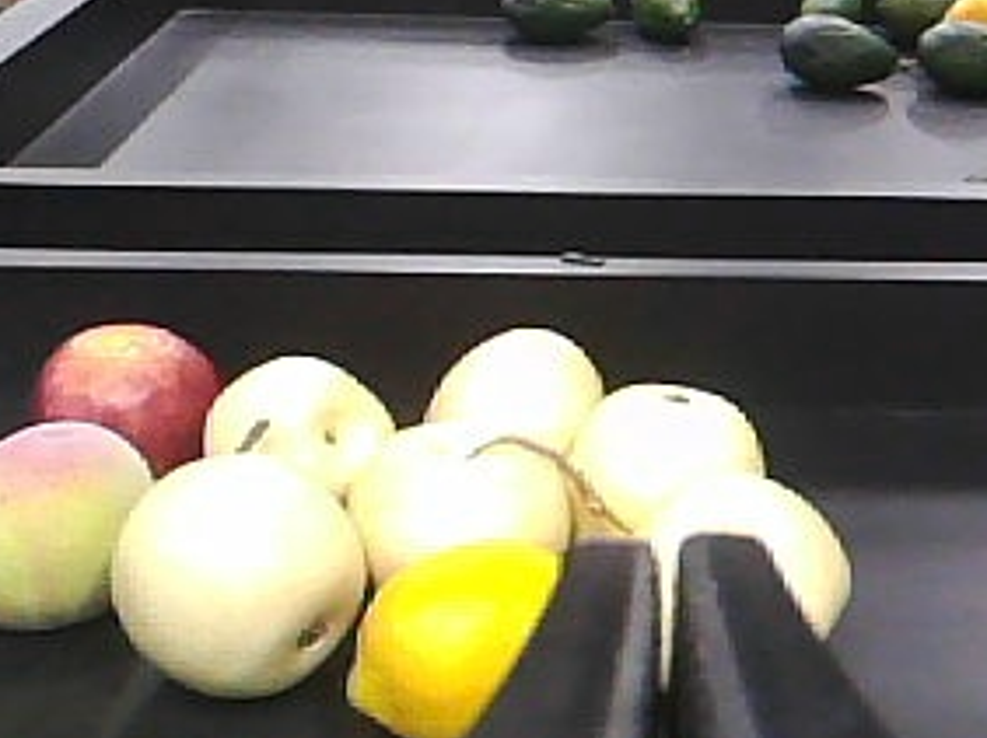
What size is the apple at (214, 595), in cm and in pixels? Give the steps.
Actual span ≈ 8.1 cm
Edges: (150, 661), (323, 487)
Apparent span = √((323 − 150)² + (661 − 487)²) = 245 px
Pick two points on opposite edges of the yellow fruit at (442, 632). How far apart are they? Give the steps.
Actual span ≈ 6.7 cm
Edges: (392, 727), (491, 543)
Apparent span = √((491 − 392)² + (727 − 543)²) = 209 px
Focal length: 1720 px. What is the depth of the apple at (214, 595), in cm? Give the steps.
Distance from the camera = focal length × actual span / apparent span = 1720 × 8.1 / 245 = 56.9 cm
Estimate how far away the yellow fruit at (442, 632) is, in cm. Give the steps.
Distance from the camera = focal length × actual span / apparent span = 1720 × 6.7 / 209 = 55.1 cm
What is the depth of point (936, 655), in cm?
64.5
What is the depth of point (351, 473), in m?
0.684
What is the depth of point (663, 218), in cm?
92.1
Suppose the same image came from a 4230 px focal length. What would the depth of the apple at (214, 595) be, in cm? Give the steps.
Distance from the camera = focal length × actual span / apparent span = 4230 × 8.1 / 245 = 139.8 cm
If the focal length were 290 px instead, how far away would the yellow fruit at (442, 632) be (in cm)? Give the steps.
Distance from the camera = focal length × actual span / apparent span = 290 × 6.7 / 209 = 9.3 cm
